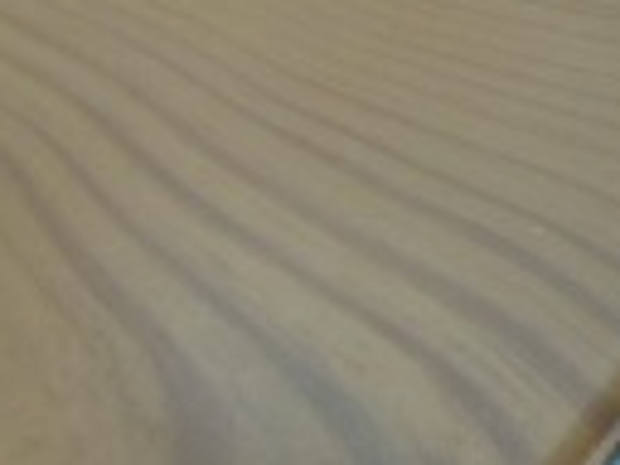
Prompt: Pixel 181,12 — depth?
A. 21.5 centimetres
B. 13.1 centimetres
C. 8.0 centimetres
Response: A

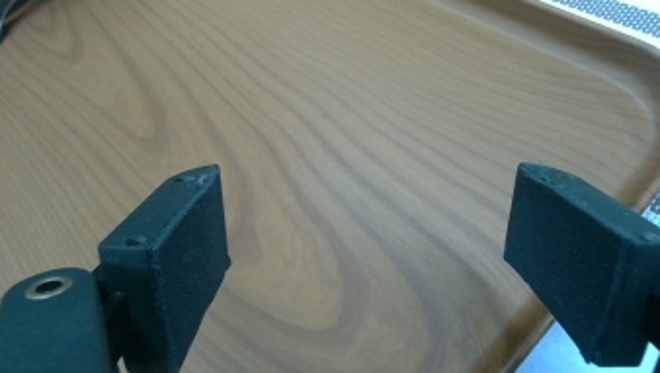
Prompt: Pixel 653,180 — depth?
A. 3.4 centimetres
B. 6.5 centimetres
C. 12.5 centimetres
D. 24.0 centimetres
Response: C

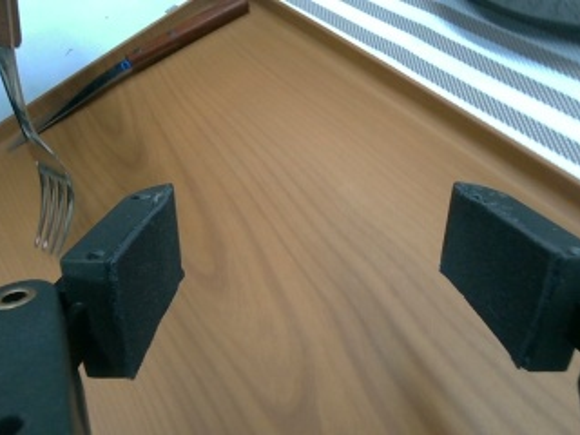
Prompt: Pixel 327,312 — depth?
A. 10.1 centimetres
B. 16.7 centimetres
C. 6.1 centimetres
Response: B

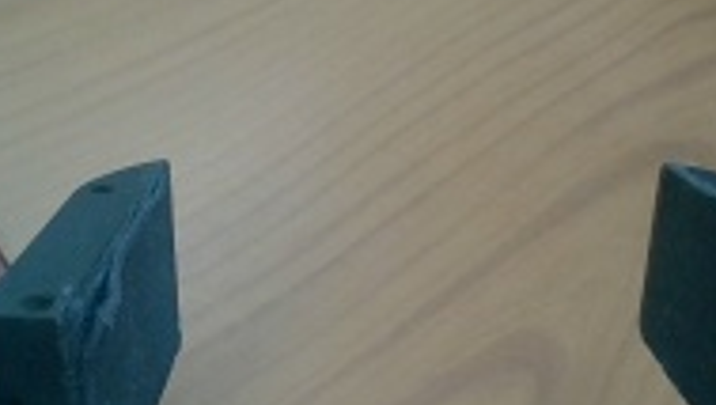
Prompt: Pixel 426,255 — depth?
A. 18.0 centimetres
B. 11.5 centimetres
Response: A

